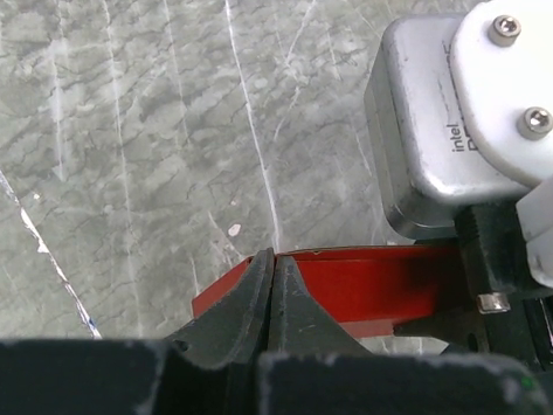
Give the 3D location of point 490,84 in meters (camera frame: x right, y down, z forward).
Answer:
(0.038, -0.022, 0.080)

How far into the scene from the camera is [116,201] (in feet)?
0.753

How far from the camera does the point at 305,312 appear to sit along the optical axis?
0.311ft

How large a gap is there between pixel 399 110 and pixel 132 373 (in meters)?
0.069

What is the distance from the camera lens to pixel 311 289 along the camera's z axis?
16.9 centimetres

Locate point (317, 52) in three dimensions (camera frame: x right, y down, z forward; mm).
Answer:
(29, -108, 318)

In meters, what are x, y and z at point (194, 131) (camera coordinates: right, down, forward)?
(-0.046, -0.043, 0.259)

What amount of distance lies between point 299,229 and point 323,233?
0.62 inches

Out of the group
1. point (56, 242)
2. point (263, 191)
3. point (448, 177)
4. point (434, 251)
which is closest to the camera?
point (448, 177)

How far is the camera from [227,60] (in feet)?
0.929

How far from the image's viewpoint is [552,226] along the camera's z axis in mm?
62

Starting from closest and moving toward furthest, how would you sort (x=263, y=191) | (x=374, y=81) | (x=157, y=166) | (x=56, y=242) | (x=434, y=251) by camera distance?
(x=374, y=81)
(x=434, y=251)
(x=56, y=242)
(x=157, y=166)
(x=263, y=191)

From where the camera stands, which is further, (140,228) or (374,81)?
(140,228)

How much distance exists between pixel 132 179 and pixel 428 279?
5.96 inches

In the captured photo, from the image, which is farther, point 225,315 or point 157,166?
point 157,166

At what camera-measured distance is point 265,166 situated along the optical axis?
0.272 metres

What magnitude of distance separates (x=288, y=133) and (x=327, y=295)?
0.140 meters

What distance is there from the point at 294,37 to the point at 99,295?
0.678ft

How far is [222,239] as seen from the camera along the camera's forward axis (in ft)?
0.811

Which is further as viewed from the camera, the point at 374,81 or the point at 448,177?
the point at 374,81

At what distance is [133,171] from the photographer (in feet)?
0.781

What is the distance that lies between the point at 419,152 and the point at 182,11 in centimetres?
24.3

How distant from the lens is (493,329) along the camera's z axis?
12.2 cm
